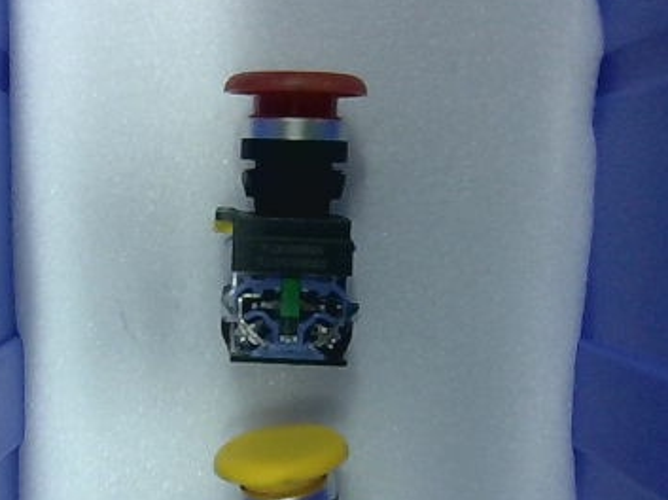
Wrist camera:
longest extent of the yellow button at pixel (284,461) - 3.7 cm
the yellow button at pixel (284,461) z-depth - 24.3 cm
